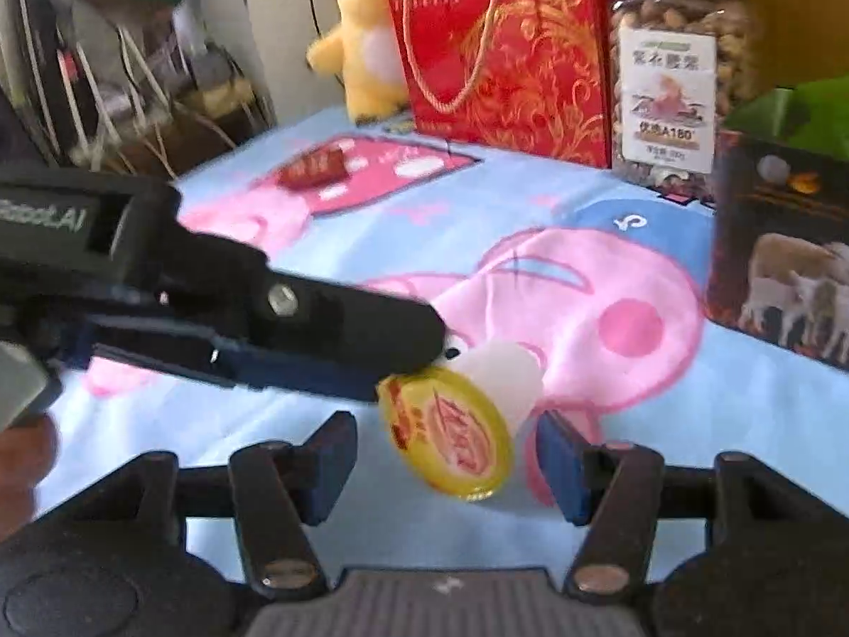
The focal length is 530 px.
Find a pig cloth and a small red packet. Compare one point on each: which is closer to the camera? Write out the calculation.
Pig cloth: at (601, 239), depth ≈ 27.6 cm
Small red packet: at (317, 171), depth ≈ 43.4 cm
Comparison: 27.6 < 43.4
Closer: pig cloth
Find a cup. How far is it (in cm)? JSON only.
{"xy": [459, 424], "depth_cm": 14.7}
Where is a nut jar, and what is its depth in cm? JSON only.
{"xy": [679, 68], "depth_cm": 27.2}
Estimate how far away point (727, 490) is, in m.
0.073
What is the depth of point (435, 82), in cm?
43.5
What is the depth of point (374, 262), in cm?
29.4
